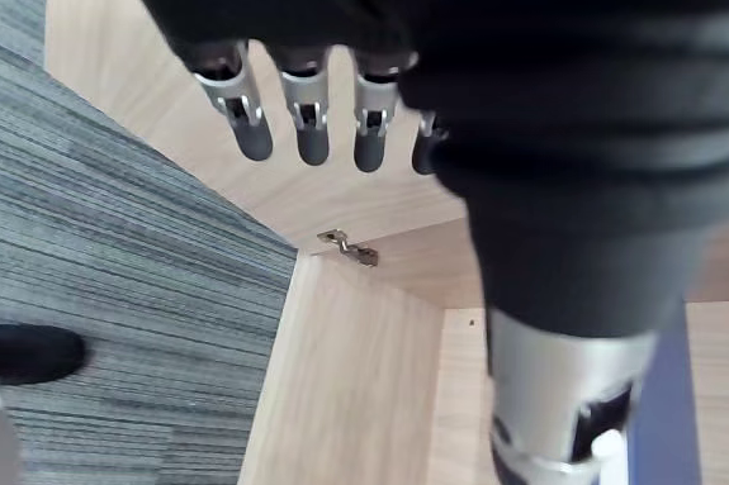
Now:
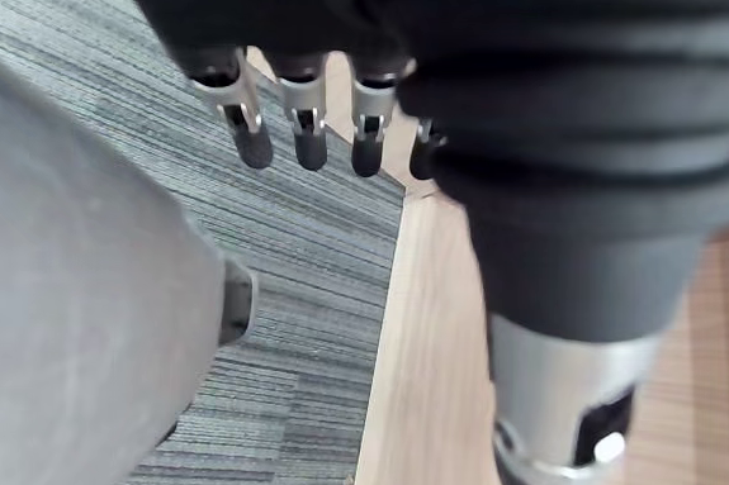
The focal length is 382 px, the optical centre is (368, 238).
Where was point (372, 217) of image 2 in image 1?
[262, 270]
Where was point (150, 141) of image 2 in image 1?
[26, 207]
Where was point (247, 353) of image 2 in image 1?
[119, 410]
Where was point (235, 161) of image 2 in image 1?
[118, 222]
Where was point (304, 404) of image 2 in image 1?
[178, 455]
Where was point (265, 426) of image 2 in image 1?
[136, 477]
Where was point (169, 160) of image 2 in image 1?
[46, 225]
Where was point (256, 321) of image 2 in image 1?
[131, 378]
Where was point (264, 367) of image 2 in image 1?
[137, 422]
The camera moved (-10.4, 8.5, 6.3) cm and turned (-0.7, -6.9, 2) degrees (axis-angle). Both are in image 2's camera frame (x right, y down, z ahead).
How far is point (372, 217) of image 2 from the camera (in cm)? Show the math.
Same point in image 1: (262, 270)
Lens distortion: small
Corrected for the turn = (262, 270) rotated by (0.7, 6.9, -2) degrees = (311, 267)
Shift in x = 311 - 372 = -61 px
Pixels from centre = 311 - 368 = -57 px
Depth = (focal length · move right - pixels from centre · move ahead) / shift = (382 · (-10.4) - (-57) · 6.3) / (-61) = (-3972.8 - (-359.1)) / (-61) = -3613.7 / (-61) = 59.2 cm
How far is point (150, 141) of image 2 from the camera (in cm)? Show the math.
Same point in image 1: (26, 207)
Lens distortion: small
Corrected for the turn = (26, 207) rotated by (0.7, 6.9, -2) degrees = (100, 215)
Shift in y = 215 - 141 = 74 px
Pixels from centre = 215 - 238 = -23 px
Depth = (focal length · move down - pixels from centre · move ahead) / shift = (382 · 8.5 - (-23) · 6.3) / 74 = (3247 - (-144.9)) / 74 = 3391.9 / 74 = 45.8 cm
